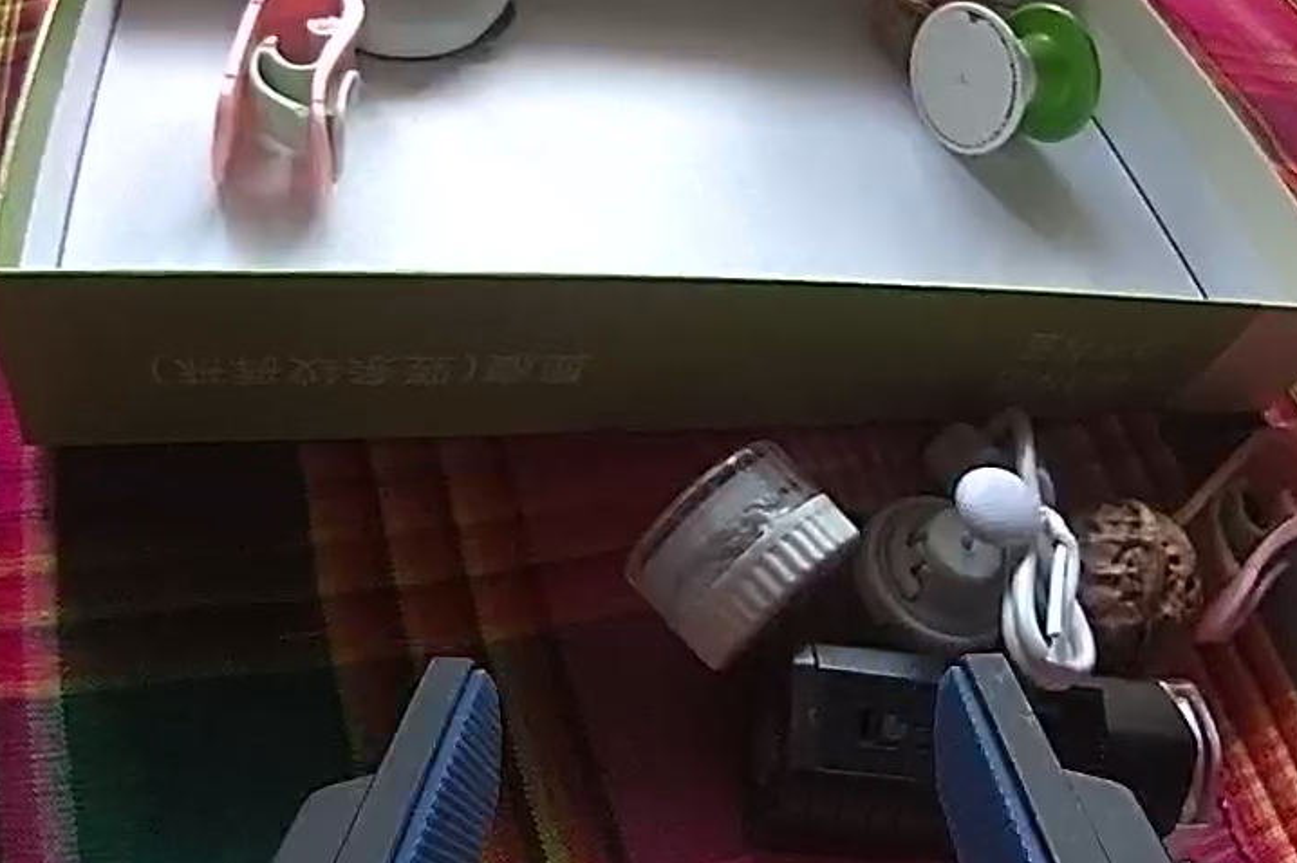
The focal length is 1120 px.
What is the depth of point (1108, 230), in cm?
24.3
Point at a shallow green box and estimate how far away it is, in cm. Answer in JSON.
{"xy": [535, 358], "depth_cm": 14.8}
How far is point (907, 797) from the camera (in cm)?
12.9
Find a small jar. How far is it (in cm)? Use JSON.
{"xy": [741, 555], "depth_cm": 13.5}
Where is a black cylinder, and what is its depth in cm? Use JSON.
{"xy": [877, 760], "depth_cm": 12.9}
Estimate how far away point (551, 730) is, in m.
0.139
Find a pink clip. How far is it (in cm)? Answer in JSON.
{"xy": [286, 98], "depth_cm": 17.8}
